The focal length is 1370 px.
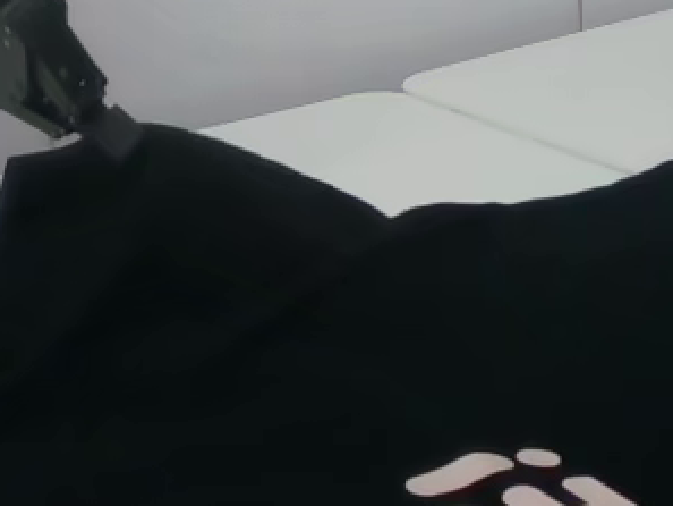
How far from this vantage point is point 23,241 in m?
0.589

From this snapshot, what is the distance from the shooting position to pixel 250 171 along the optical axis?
622mm

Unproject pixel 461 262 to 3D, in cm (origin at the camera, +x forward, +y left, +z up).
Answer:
(57.7, -5.2, -0.4)

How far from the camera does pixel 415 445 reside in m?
0.441

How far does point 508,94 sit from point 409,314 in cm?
32.6

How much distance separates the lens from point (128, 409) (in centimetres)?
47.7

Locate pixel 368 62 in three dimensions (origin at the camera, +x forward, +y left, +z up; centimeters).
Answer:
(92.0, -2.1, 12.9)

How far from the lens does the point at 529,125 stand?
2.503ft

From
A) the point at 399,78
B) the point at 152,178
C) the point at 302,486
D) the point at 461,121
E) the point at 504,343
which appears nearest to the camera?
the point at 302,486

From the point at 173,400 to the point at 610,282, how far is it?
18.2 cm

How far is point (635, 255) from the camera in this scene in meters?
0.570

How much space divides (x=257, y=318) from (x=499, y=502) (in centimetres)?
16.1

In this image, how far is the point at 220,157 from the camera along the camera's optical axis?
2.047 feet

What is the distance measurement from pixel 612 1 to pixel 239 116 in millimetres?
297

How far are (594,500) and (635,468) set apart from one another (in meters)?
0.022

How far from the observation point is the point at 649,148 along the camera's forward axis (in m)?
0.704

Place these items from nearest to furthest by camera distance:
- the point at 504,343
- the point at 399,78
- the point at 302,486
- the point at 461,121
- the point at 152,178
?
the point at 302,486 → the point at 504,343 → the point at 152,178 → the point at 461,121 → the point at 399,78

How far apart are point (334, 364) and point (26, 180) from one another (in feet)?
0.641

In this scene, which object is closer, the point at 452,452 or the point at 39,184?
the point at 452,452

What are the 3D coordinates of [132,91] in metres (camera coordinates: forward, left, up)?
(0.856, 0.128, 0.101)

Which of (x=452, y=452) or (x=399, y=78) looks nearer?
(x=452, y=452)

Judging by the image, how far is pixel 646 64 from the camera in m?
0.854
